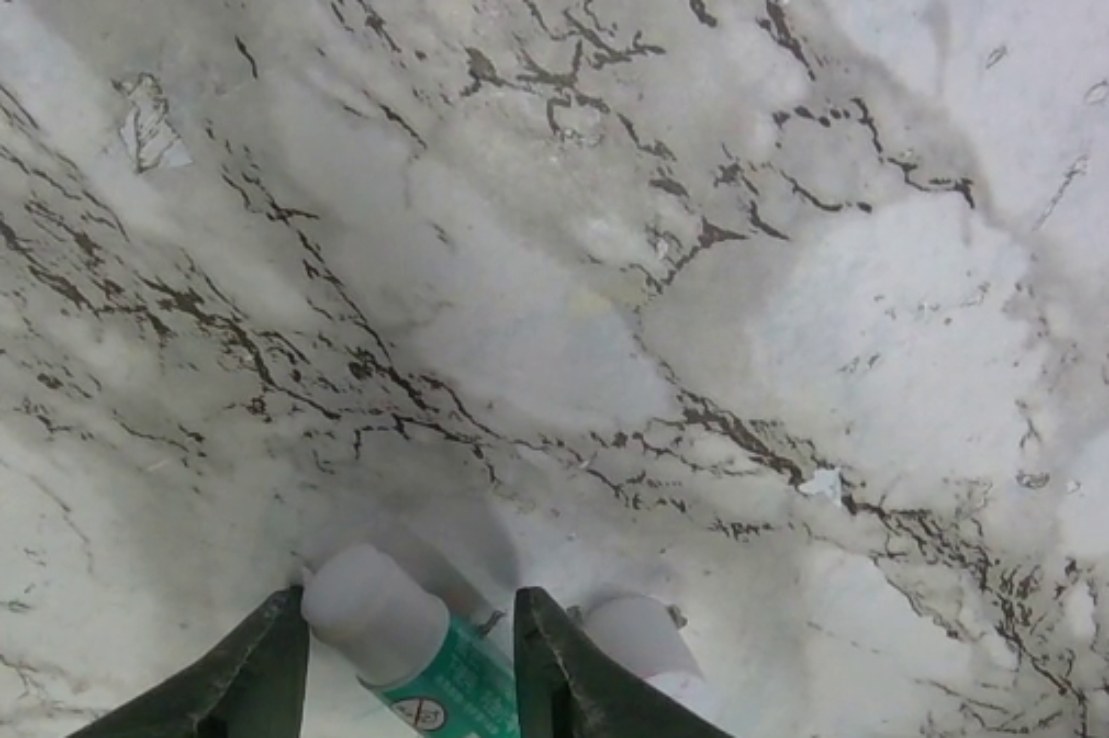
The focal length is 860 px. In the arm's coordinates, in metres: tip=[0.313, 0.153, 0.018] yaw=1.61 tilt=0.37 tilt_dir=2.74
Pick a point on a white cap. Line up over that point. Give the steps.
White cap: at (363, 605)
Spot straight below the gripper: (416, 604)
Gap right in the image ≈ -0.010 m
Gap up in the image ≈ 0.008 m
Image right, in the arm's axes = (cos(yaw), sin(yaw)) = (cos(1.61), sin(1.61)) = (-0.039, 0.999)
Image up, in the arm's axes = (-sin(yaw), cos(yaw)) = (-0.999, -0.039)
Move = gap right * image right + gap up * image up = -0.010 * (-0.039, 0.999) + 0.008 * (-0.999, -0.039) = (-0.008, -0.010) m
New position = tip + move = (0.313, 0.153) + (-0.008, -0.010) = (0.305, 0.143) m
Distance to move = sqrt((-0.008)^2 + (-0.010)^2) = 0.013 m
Lined up to begin with (within 0.02 m)? 0.013 < 0.02, so yes
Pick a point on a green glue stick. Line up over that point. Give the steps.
Green glue stick: at (422, 660)
Spot straight below the gripper: (416, 604)
Gap right in the image ≈ -0.001 m
Gap up in the image ≈ -0.001 m
Image right, in the arm's axes = (cos(yaw), sin(yaw)) = (cos(1.61), sin(1.61)) = (-0.039, 0.999)
Image up, in the arm's axes = (-sin(yaw), cos(yaw)) = (-0.999, -0.039)
Move = gap right * image right + gap up * image up = -0.001 * (-0.039, 0.999) + (-0.001) * (-0.999, -0.039) = (0.001, -0.001) m
New position = tip + move = (0.313, 0.153) + (0.001, -0.001) = (0.314, 0.152) m
Distance to move = sqrt(0.001^2 + (-0.001)^2) = 0.001 m
Lined up to begin with (within 0.02 m)? 0.001 < 0.02, so yes
